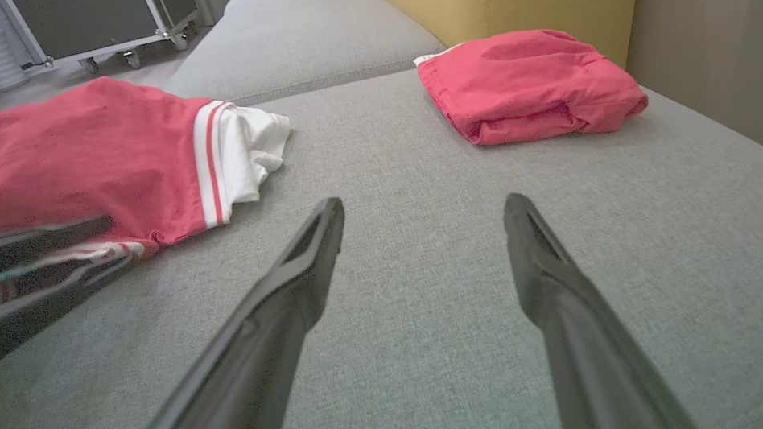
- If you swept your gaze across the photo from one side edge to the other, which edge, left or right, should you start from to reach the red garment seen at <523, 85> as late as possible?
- Left
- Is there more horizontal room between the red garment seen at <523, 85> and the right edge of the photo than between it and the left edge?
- No
